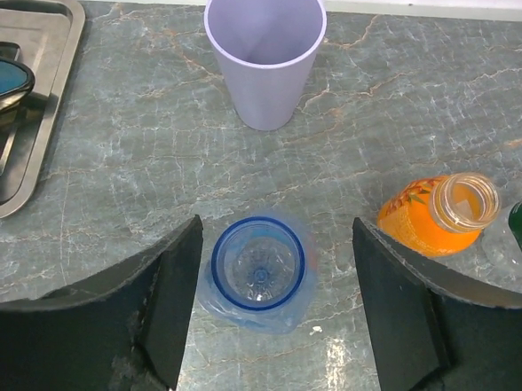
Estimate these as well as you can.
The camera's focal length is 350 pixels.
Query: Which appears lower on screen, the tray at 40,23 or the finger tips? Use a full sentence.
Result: The finger tips are lower in the picture.
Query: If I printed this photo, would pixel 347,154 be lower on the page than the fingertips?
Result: No.
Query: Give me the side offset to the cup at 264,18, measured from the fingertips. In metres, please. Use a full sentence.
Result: With respect to the gripper tips, the lateral displacement of the cup at 264,18 is 0.011 m left.
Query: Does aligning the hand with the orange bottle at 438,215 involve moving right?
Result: yes
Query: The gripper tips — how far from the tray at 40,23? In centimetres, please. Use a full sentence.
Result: Distance from the claw tips to the tray at 40,23 is estimated at 40.8 cm.
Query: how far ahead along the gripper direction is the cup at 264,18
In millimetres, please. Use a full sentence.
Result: The approach-axis offset between the TCP and the cup at 264,18 is 211 mm.
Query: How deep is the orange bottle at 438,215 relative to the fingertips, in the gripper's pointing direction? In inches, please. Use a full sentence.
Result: In the gripper's forward direction, the gap from the tips to the orange bottle at 438,215 measures 2.1 in.
